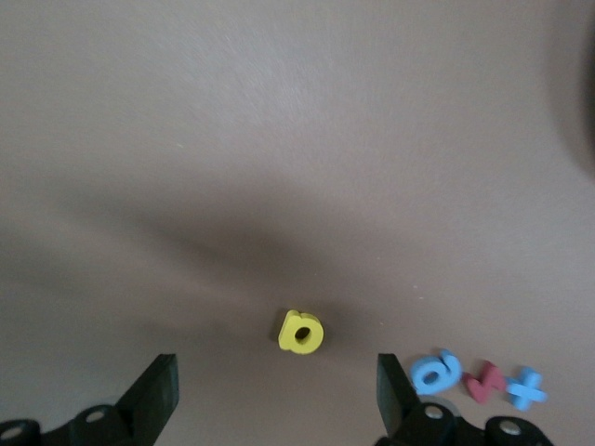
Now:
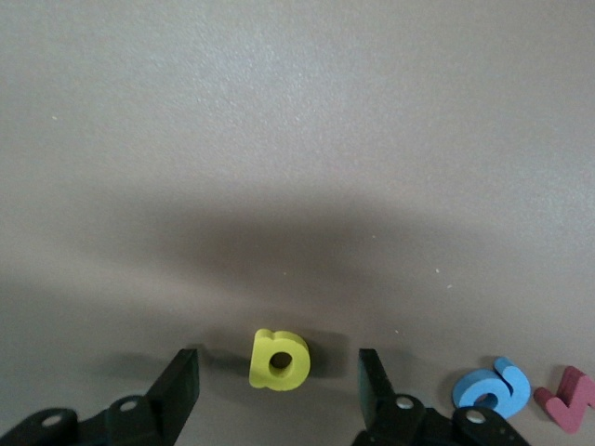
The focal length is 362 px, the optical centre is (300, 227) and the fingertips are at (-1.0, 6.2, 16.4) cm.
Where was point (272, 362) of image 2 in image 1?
[296, 333]
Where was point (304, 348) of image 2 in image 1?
[320, 326]
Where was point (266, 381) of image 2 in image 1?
[290, 345]
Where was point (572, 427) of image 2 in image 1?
[482, 401]
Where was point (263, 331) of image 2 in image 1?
[293, 311]
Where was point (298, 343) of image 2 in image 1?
[317, 322]
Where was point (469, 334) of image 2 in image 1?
[427, 331]
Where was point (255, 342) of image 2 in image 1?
[286, 318]
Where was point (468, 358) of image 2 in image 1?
[423, 347]
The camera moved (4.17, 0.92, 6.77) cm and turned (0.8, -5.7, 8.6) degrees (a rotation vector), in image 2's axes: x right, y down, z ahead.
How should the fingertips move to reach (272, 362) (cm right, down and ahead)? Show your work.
Match in image 1: (296, 333)
Lens distortion: small
Without the rotation = (296, 333) rotated by (-0.8, 5.7, -8.6) degrees = (349, 336)
Parallax in x = 349 - 272 = 77 px
Pixels from centre = 349 - 300 = 49 px
Depth = (focal length * move right - pixels from centre * move ahead) / parallax = (362 * 4.17 - 49 * 6.77) / 77 = (1509.54 - 331.73) / 77 = 1177.81 / 77 = 15.3 cm
Right of the camera = (x - centre x) * depth / focal length = (272 - 300) * 15.3 / 362 = -1.2 cm
Down from the camera = (y - centre y) * depth / focal length = (362 - 227) * 15.3 / 362 = 5.7 cm
From the fingertips = (right, down, depth) - fingertips = (-1.2, 5.7, 15.3) - (-1.0, 6.2, 16.4) = (-0.2, -0.5, -1.1) cm
Would the fingertips close on that exact spot? yes
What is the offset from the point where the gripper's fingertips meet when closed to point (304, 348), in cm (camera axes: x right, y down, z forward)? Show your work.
Match in image 1: (320, 326)
Lens distortion: small
Without the rotation = (320, 326) rotated by (-0.8, 5.7, -8.6) degrees = (372, 326)
Parallax in x = 372 - 304 = 68 px
Pixels from centre = 372 - 300 = 72 px
Depth = (focal length * move right - pixels from centre * move ahead) / parallax = (362 * 4.17 - 72 * 6.77) / 68 = (1509.54 - 487.44) / 68 = 1022.1 / 68 = 15.0 cm
Right of the camera = (x - centre x) * depth / focal length = (304 - 300) * 15.0 / 362 = 0.2 cm
Down from the camera = (y - centre y) * depth / focal length = (348 - 227) * 15.0 / 362 = 5.0 cm
From the fingertips = (right, down, depth) - fingertips = (0.2, 5.0, 15.0) - (-1.0, 6.2, 16.4) = (1.2, -1.2, -1.4) cm
Would the fingertips close on that exact spot? maybe
